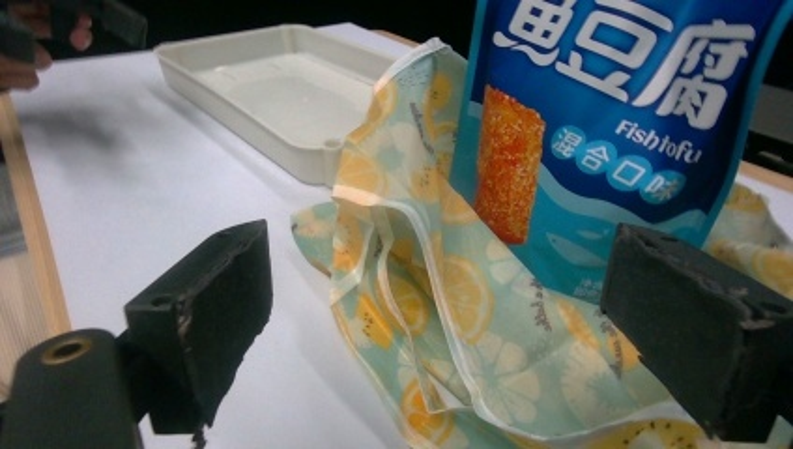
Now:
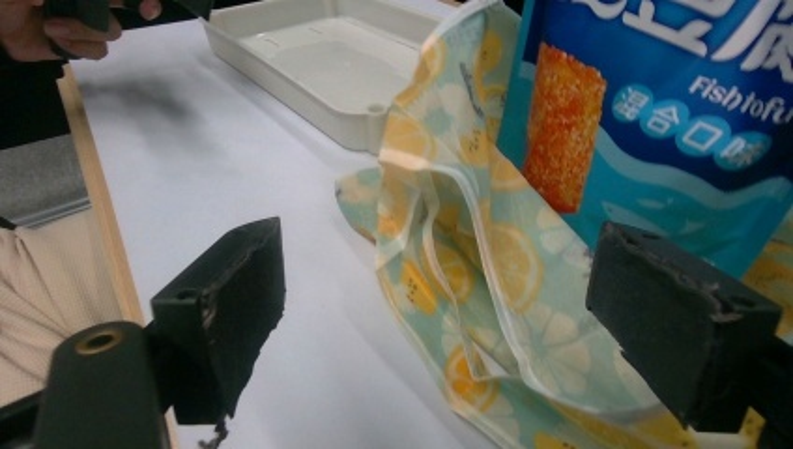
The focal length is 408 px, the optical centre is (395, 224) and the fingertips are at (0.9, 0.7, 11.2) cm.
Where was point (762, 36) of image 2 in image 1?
[671, 86]
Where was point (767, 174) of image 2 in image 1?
[685, 208]
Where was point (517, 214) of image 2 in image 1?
[467, 246]
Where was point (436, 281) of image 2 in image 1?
[391, 314]
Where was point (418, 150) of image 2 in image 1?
[370, 186]
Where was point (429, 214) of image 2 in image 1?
[383, 247]
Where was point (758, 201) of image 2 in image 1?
[680, 231]
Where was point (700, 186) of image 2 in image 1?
[630, 218]
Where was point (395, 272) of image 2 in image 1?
[351, 306]
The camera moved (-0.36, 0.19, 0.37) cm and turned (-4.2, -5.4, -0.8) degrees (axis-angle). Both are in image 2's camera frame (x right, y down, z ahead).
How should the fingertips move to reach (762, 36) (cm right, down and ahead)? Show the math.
Same point in image 1: (671, 86)
Lens distortion: small
Without the rotation = (671, 86) rotated by (4.2, 5.4, 0.8) degrees = (743, 45)
Parallax in x = 743 − 762 = -19 px
Pixels from centre = 743 − 395 = 348 px
Depth = (focal length × move right − pixels from centre × move ahead) ÷ parallax = (408 × (-0.36) − 348 × 0.37) ÷ (-19) = (-146.88 − 128.76) ÷ (-19) = -275.64 ÷ (-19) = 14.5 cm
Right of the camera = (x − centre x) × depth ÷ focal length = (762 − 395) × 14.5 ÷ 408 = 13.0 cm
Down from the camera = (y − centre y) × depth ÷ focal length = (36 − 224) × 14.5 ÷ 408 = -6.7 cm
From the fingertips = (right, down, depth) − fingertips = (13.0, -6.7, 14.5) − (0.9, 0.7, 11.2) = (12.1, -7.4, 3.3) cm
Is that point where the fingertips would close? no
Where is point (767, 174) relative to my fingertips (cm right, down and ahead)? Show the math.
Same point in image 1: (685, 208)
Lens distortion: small
Without the rotation = (685, 208) rotated by (4.2, 5.4, 0.8) degrees = (750, 180)
Parallax in x = 750 − 767 = -17 px
Pixels from centre = 750 − 395 = 355 px
Depth = (focal length × move right − pixels from centre × move ahead) ÷ parallax = (408 × (-0.36) − 355 × 0.37) ÷ (-17) = (-146.88 − 131.35) ÷ (-17) = -278.23 ÷ (-17) = 16.4 cm
Right of the camera = (x − centre x) × depth ÷ focal length = (767 − 395) × 16.4 ÷ 408 = 15.0 cm
Down from the camera = (y − centre y) × depth ÷ focal length = (174 − 224) × 16.4 ÷ 408 = -2.0 cm
From the fingertips = (right, down, depth) − fingertips = (15.0, -2.0, 16.4) − (0.9, 0.7, 11.2) = (14.1, -2.7, 5.2) cm
Is that point where the fingertips would close? no
